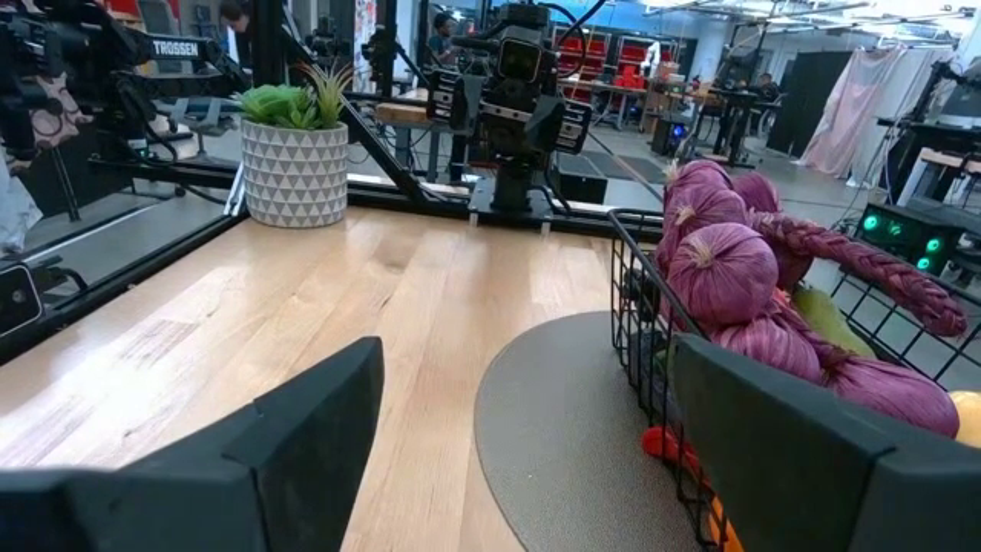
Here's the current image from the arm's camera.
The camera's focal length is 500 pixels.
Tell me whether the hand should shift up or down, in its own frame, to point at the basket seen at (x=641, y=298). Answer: Down
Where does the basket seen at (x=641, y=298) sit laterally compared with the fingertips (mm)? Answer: Right: 106 mm
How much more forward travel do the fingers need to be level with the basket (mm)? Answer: Approximately 257 mm
